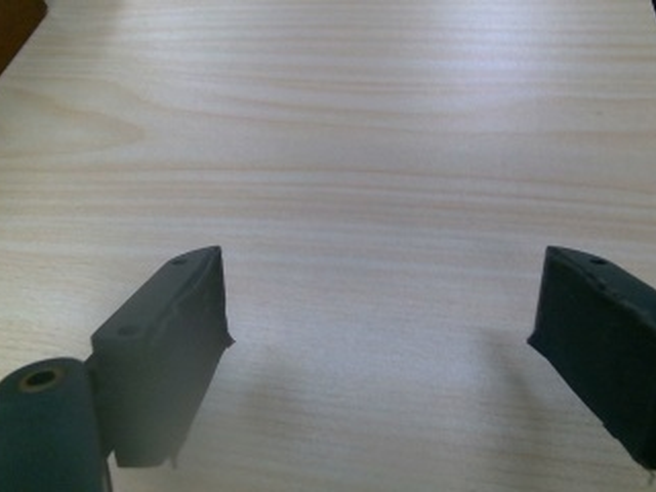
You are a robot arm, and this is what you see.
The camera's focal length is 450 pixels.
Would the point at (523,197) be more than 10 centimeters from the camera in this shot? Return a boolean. True
